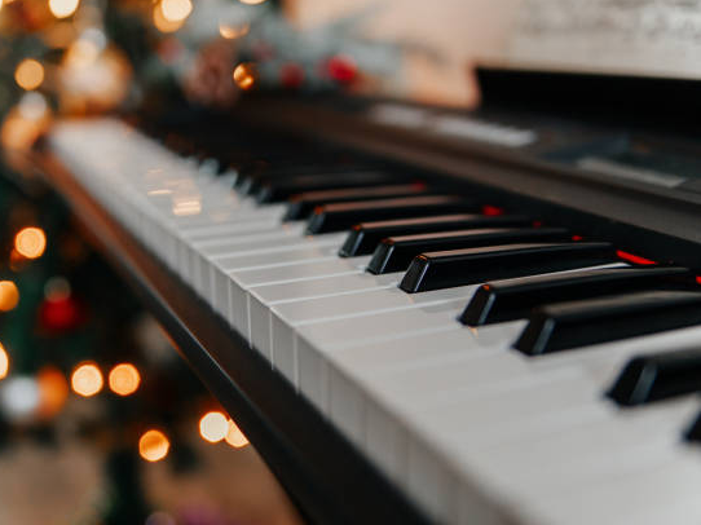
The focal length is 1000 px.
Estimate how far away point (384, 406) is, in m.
0.286
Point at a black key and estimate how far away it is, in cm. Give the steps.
Location: (563, 290)
Opposite edges: (464, 308), (690, 272)
Apparent size = √((690 − 464)² + (308 − 272)²) = 229 px
True size ≈ 7.8 cm
Depth = focal length × true size ÷ apparent size = 1000 × 7.8 ÷ 229 = 34.1 cm
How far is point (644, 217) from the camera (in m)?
0.395
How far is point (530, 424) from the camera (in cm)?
27.3
